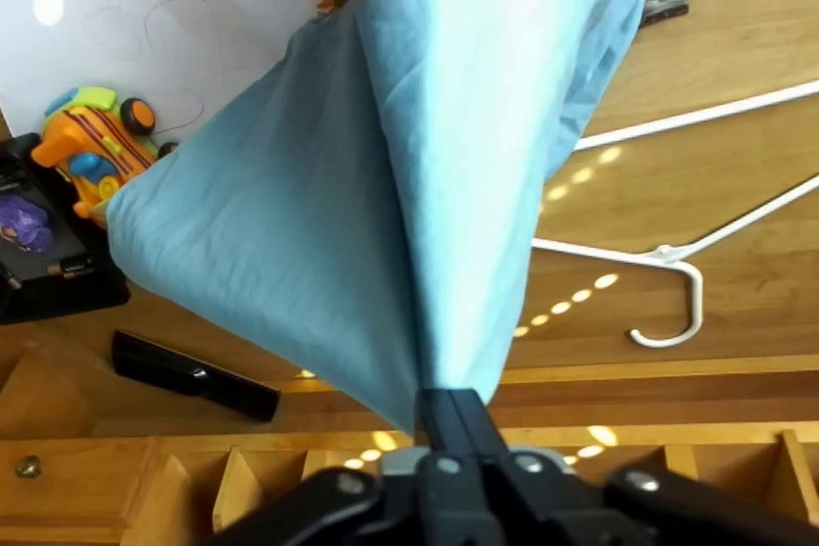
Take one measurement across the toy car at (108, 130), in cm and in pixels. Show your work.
Actual size ≈ 8.2 cm
Opposite edges: (66, 178), (137, 98)
Size in pixels = √((137 − 66)² + (178 − 98)²) = 107 px
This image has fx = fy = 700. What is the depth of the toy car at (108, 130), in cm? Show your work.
Distance from the camera = focal length × actual size / size in pixels = 700 × 8.2 / 107 = 53.6 cm
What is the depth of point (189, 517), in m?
0.635
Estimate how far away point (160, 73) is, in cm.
52.2
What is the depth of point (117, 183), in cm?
54.1
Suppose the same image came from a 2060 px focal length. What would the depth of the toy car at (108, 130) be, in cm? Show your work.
Distance from the camera = focal length × actual size / size in pixels = 2060 × 8.2 / 107 = 157.9 cm
